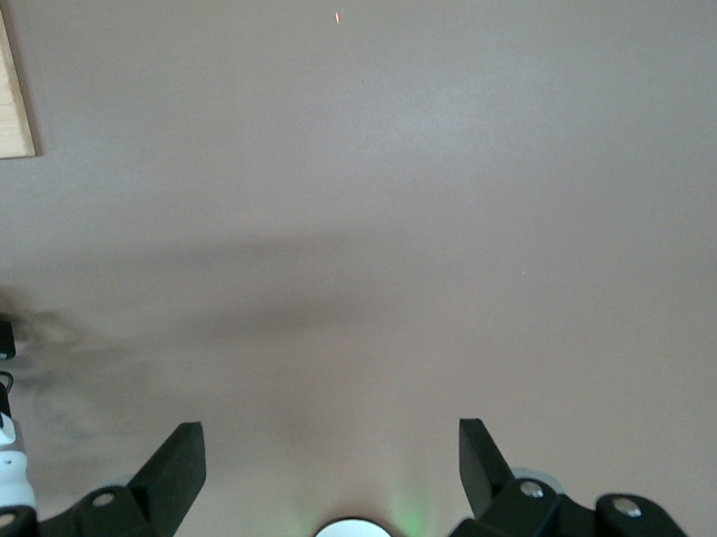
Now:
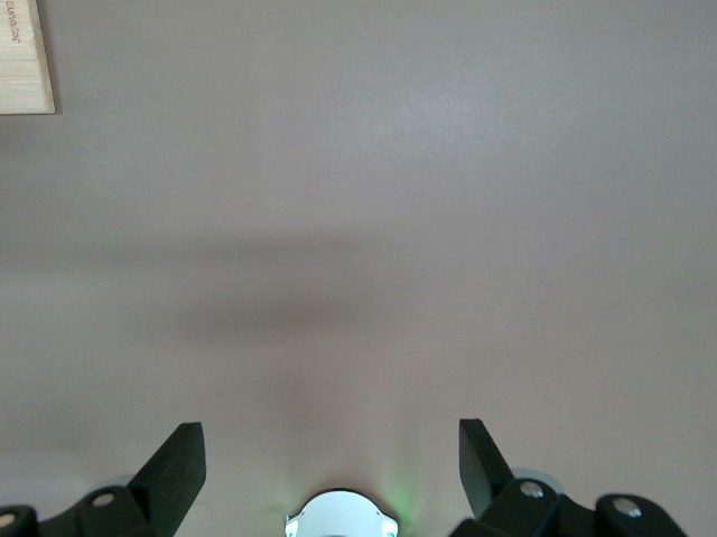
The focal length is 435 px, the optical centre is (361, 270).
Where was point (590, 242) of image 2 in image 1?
[589, 253]
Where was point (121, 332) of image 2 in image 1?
[117, 372]
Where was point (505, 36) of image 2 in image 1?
[490, 51]
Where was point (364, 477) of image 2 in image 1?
[373, 503]
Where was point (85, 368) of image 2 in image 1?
[83, 411]
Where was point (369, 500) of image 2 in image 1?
[380, 528]
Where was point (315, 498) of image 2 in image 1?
[324, 529]
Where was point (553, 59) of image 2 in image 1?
[540, 72]
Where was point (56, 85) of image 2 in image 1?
[35, 127]
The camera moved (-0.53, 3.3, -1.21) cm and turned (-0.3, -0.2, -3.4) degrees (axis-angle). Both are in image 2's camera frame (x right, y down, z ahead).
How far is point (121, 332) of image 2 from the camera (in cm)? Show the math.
Match in image 1: (117, 372)
Lens distortion: small
Corrected for the turn = (117, 372) rotated by (0.3, 0.2, 3.4) degrees = (114, 355)
Parallax in y = 355 - 332 = 23 px
Pixels from centre = 355 - 270 = 85 px
Depth = (focal length · move down - pixels from centre · move ahead) / parallax = (435 · 3.3 - 85 · (-1.21)) / 23 = (1435.5 - (-102.85)) / 23 = 1538.35 / 23 = 66.9 cm
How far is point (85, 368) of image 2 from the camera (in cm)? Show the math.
Match in image 1: (83, 411)
Lens distortion: small
Corrected for the turn = (83, 411) rotated by (0.3, 0.2, 3.4) degrees = (78, 392)
Parallax in y = 392 - 368 = 24 px
Pixels from centre = 392 - 270 = 122 px
Depth = (focal length · move down - pixels from centre · move ahead) / parallax = (435 · 3.3 - 122 · (-1.21)) / 24 = (1435.5 - (-147.62)) / 24 = 1583.12 / 24 = 66.0 cm
